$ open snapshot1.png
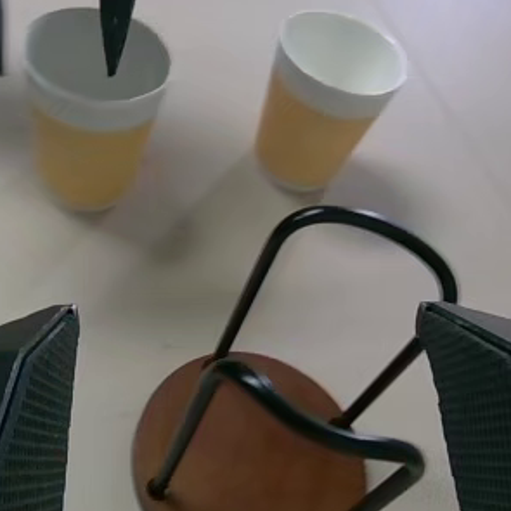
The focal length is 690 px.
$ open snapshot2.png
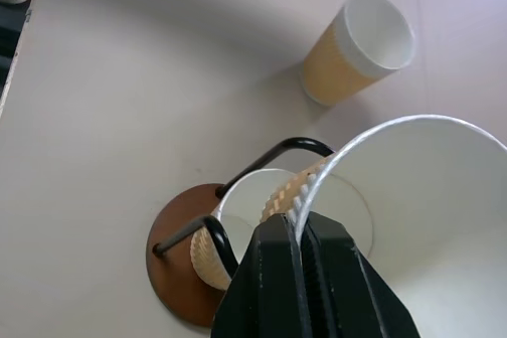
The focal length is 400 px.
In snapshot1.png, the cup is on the left.
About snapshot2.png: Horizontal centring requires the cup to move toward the left.
